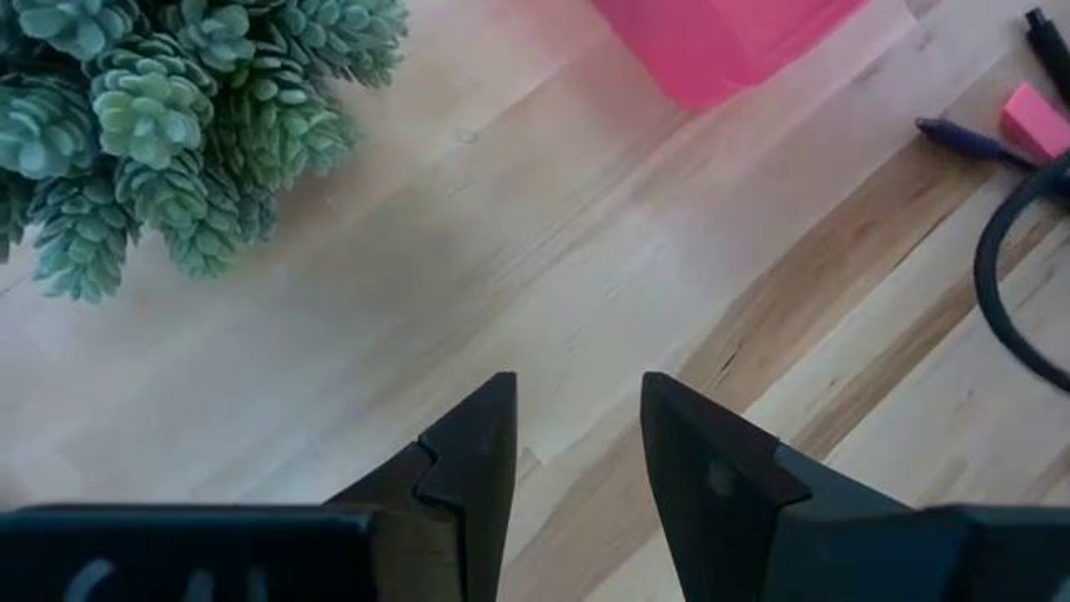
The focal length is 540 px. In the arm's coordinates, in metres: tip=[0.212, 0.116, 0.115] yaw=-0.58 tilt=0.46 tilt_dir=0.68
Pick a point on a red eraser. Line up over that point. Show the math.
Red eraser: pixel (1034, 124)
Spot straight below the gripper: (517, 375)
Gap right in the picture ≈ 0.274 m
Gap up in the picture ≈ 0.131 m
Picture right, in the arm's axes = (cos(yaw), sin(yaw)) = (cos(-0.58), sin(-0.58)) = (0.836, -0.548)
Picture up, in the arm's axes = (-sin(yaw), cos(yaw)) = (0.548, 0.836)
Move = gap right * picture right + gap up * picture up = 0.274 * (0.836, -0.548) + 0.131 * (0.548, 0.836) = (0.301, -0.041) m
Goal = tip + move = (0.212, 0.116) + (0.301, -0.041) = (0.513, 0.075) m
Length of the move = sqrt(0.301^2 + (-0.041)^2) = 0.304 m
Lined up before the move (within 0.02 m)? 0.304 >= 0.02, so no
